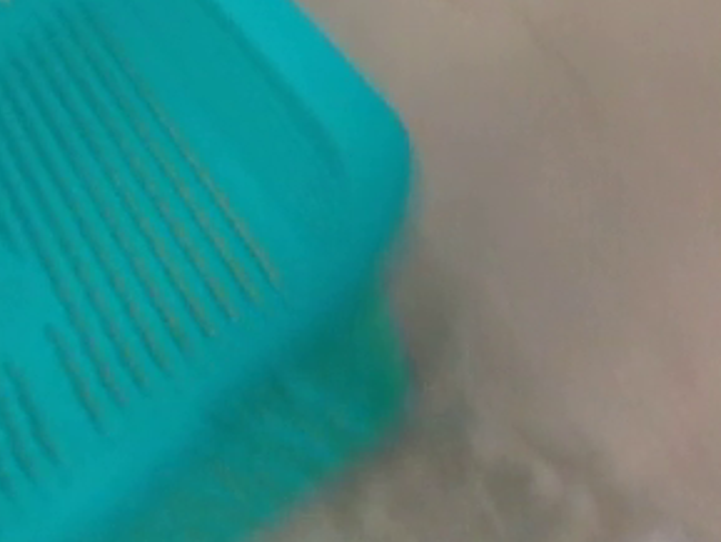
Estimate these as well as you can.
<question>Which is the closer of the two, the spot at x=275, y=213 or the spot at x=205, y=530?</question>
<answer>the spot at x=205, y=530</answer>
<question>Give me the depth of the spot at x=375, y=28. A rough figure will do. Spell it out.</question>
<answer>thirty-seven centimetres</answer>
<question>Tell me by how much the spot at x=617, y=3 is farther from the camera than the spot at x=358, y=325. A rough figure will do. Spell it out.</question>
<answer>eleven centimetres</answer>
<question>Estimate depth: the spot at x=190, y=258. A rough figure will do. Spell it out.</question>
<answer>thirty-four centimetres</answer>
